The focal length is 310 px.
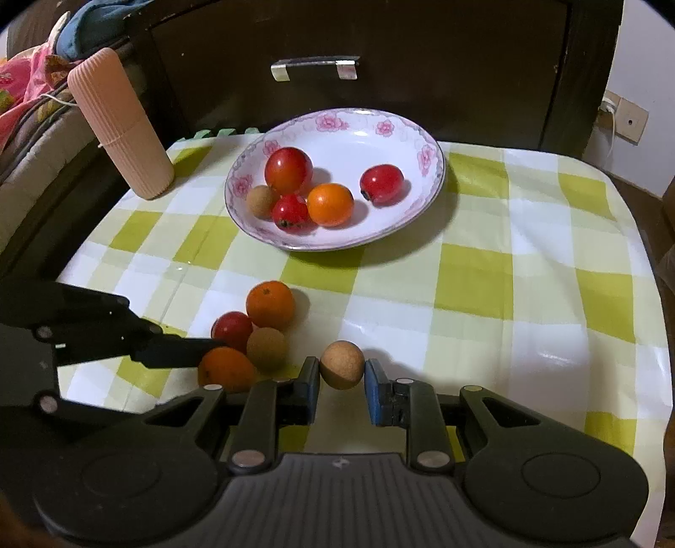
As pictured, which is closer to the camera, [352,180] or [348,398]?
[348,398]

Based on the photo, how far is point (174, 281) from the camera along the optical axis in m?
0.248

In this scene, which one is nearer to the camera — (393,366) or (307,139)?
(393,366)

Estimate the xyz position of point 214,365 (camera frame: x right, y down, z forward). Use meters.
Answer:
(-0.066, 0.038, 0.153)

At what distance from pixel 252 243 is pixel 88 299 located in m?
0.152

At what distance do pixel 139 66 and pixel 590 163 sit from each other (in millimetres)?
596

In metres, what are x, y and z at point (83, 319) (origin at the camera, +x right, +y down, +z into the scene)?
(-0.128, 0.013, 0.118)

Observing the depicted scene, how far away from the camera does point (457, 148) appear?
278mm

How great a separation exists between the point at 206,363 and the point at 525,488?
154mm

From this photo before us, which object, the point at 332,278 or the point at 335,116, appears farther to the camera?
the point at 335,116

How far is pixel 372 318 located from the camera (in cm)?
20.9

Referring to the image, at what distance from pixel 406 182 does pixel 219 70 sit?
0.269 meters

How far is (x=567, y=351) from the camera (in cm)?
16.4

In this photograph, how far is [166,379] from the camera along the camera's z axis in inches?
8.00

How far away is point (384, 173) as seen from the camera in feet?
0.758

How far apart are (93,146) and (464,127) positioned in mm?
471

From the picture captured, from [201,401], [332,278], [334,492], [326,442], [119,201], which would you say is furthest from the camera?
[119,201]

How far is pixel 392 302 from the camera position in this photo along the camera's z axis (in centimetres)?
21.2

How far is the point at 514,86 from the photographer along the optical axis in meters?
0.206

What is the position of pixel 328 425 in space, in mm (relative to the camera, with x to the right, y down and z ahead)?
(-7, 79, 177)

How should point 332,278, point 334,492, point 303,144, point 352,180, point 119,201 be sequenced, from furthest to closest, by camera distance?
1. point 119,201
2. point 303,144
3. point 352,180
4. point 332,278
5. point 334,492

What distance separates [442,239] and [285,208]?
122 mm

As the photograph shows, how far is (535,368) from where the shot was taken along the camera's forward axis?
0.553ft
